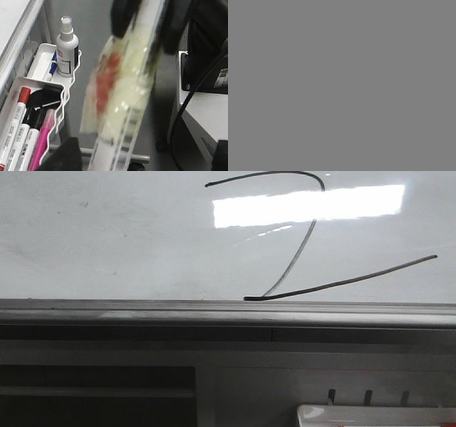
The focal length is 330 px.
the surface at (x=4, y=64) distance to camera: 0.415 m
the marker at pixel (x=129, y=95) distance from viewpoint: 0.119 m
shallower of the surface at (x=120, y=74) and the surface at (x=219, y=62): the surface at (x=120, y=74)
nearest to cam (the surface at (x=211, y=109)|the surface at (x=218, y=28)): the surface at (x=218, y=28)
